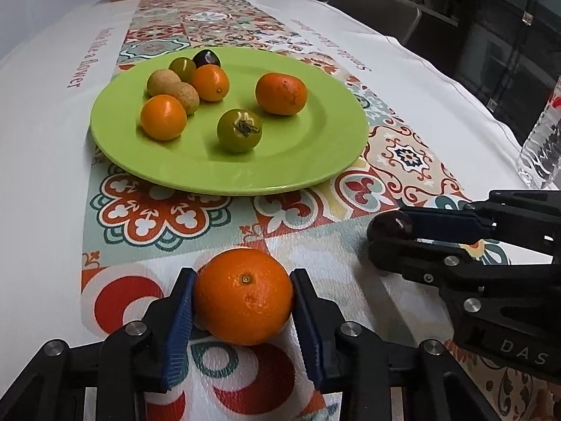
The estimated width of the big tangerine @ (242, 297) is 3.6 cm.
